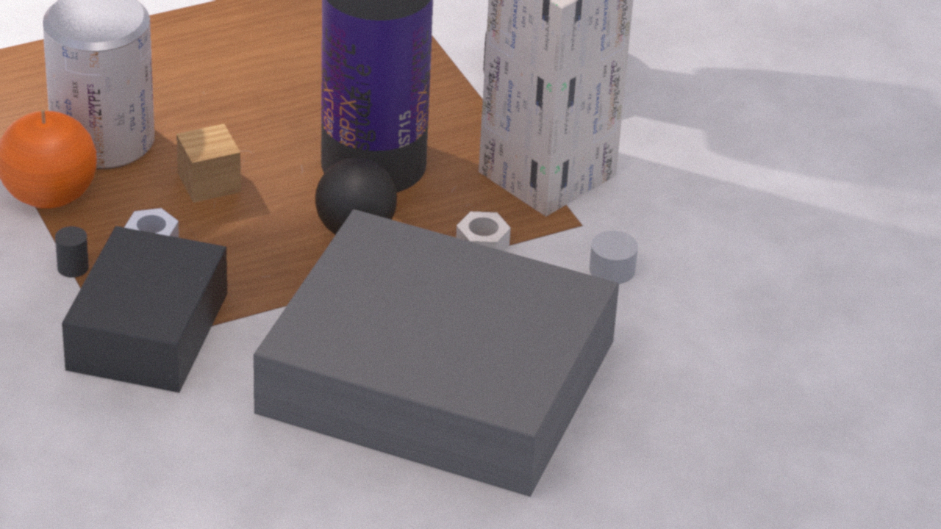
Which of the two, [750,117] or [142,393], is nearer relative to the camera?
[142,393]

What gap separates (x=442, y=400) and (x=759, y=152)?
0.410 m

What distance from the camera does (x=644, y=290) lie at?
1.828 m

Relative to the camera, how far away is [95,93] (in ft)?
6.093

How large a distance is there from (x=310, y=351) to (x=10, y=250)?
0.267 metres

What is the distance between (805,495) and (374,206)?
36.0 centimetres

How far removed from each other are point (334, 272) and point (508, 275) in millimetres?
114

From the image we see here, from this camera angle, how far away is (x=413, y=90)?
1.849m

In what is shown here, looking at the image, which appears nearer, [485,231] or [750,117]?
[485,231]

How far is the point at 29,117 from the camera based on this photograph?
184.6 cm

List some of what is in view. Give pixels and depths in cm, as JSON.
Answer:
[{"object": "can", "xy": [102, 74], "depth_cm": 184.8}, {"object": "block", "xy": [209, 163], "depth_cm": 186.4}]

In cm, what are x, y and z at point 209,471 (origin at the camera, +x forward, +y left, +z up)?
(167.4, 16.4, -12.9)

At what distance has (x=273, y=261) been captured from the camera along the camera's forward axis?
1.834 m

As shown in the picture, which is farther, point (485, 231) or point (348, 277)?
point (485, 231)

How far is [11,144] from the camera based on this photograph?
1.834 metres

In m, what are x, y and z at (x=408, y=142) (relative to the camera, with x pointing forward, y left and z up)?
(1.875, 0.044, 0.086)

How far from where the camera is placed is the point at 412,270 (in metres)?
1.751

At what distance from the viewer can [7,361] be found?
174.5 centimetres
